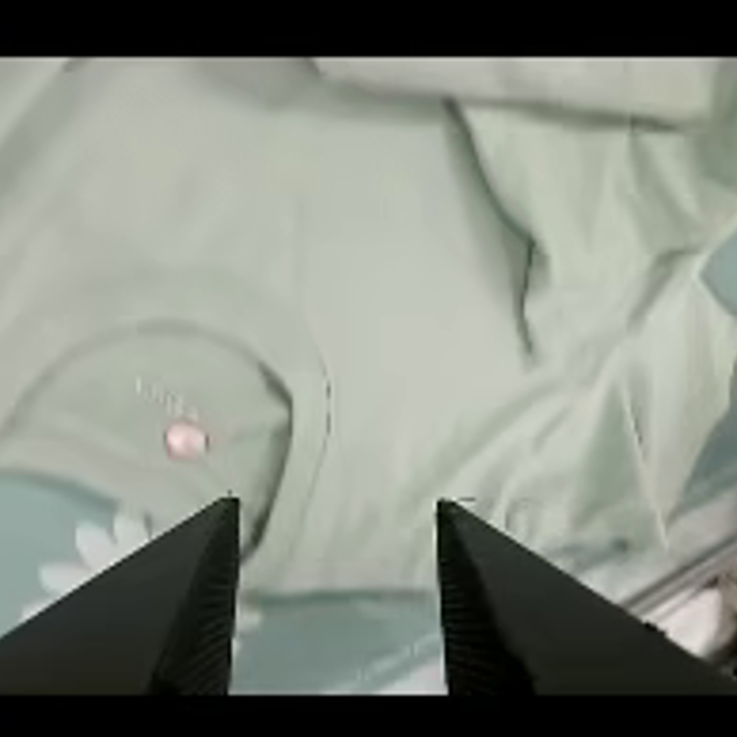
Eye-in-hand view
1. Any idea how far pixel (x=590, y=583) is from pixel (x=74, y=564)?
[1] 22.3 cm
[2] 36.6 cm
[2] 36.6 cm
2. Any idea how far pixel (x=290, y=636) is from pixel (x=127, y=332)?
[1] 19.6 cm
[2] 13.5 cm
[1] 19.6 cm
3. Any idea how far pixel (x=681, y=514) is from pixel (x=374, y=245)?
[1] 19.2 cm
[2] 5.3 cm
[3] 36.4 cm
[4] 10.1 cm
[3] 36.4 cm
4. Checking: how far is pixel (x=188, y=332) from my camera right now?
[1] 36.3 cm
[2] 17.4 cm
[1] 36.3 cm
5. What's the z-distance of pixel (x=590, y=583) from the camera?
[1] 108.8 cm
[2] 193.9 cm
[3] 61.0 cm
[3] 61.0 cm
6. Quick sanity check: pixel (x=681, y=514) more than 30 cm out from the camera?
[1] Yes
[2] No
[1] Yes
